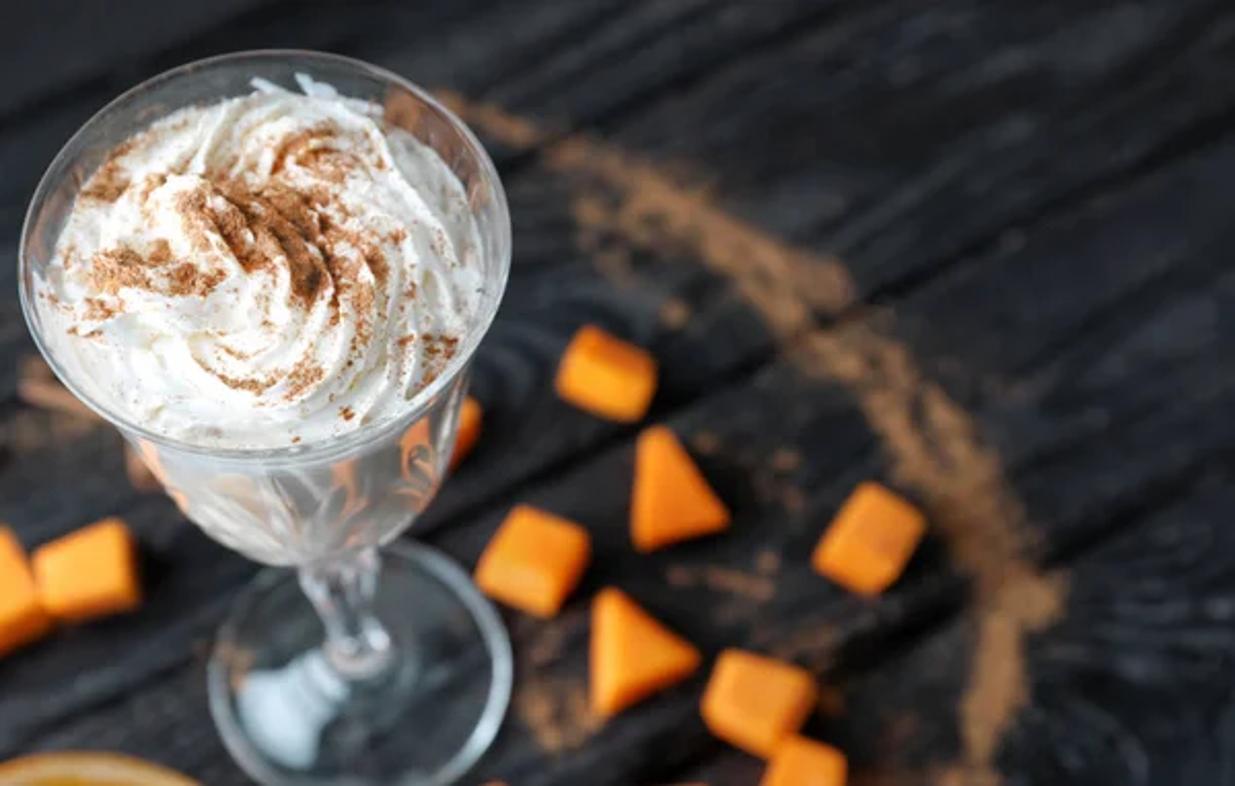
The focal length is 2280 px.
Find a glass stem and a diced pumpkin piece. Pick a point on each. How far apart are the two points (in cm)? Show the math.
Glass stem: at (350, 614), depth ≈ 46.8 cm
Diced pumpkin piece: at (632, 655), depth ≈ 45.0 cm
Offset in the image plane ≈ 5.8 cm
Depth offset = 46.8 - 45.0 = 1.8 cm
Straight-line distance = √(offset in the image plane² + depth offset²) = √(5.8² + 1.8²) = 6.1 cm
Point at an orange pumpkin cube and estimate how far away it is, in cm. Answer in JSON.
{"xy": [534, 560], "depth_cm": 45.6}
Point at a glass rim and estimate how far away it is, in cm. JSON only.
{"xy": [326, 441], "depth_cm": 35.5}
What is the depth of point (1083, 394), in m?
0.48
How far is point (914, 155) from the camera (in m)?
0.50
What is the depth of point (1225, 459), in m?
0.47
